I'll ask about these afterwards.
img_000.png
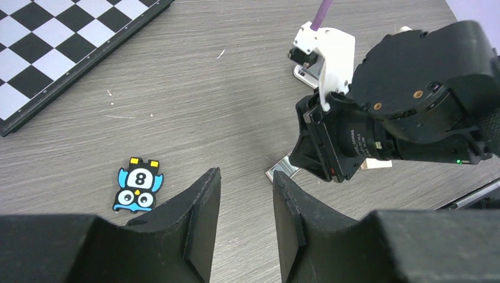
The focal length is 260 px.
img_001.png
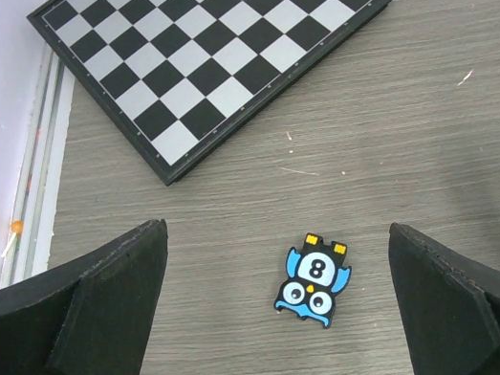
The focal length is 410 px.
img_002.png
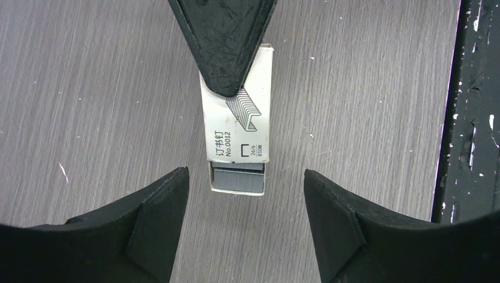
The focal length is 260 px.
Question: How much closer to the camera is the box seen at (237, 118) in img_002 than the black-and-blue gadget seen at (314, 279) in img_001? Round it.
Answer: 9 in

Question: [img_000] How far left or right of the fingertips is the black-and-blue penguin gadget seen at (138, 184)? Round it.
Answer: Left 5 in

